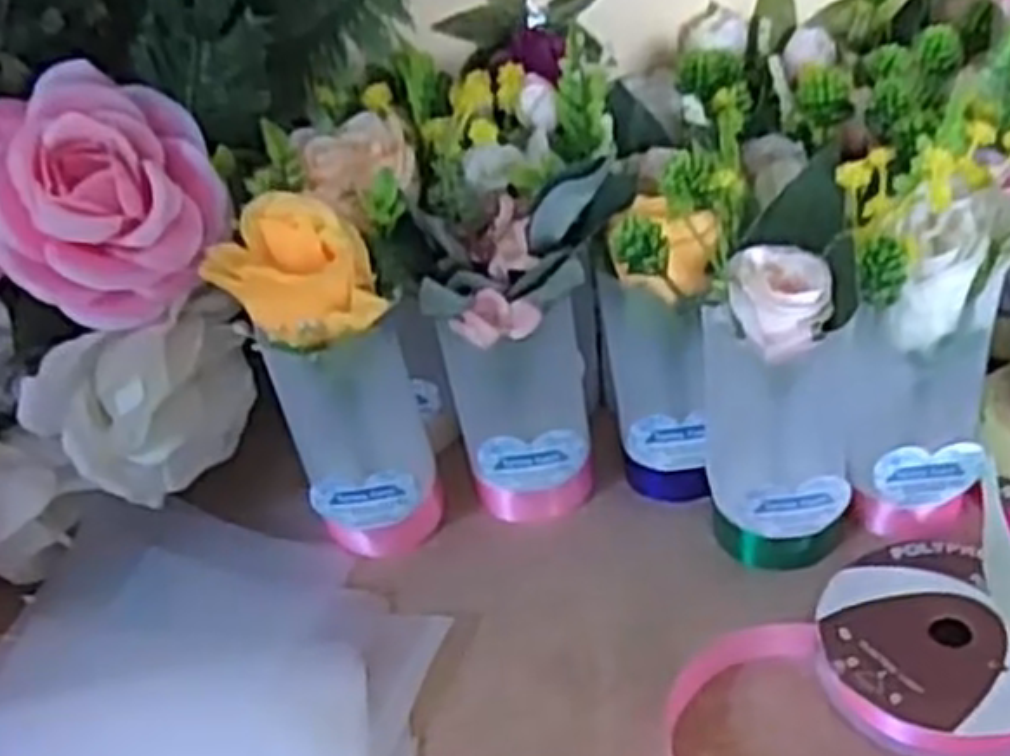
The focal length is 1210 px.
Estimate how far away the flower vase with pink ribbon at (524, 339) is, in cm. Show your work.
Edge pixels: (506, 182), (488, 513)
Real size: about 13.8 cm
Size in pixels = sqrt((506 - 488)^2 + (513 - 182)^2) = 331 px
Distance from the camera = focal length * real size / size in pixels = 1210 * 13.8 / 331 = 50.4 cm
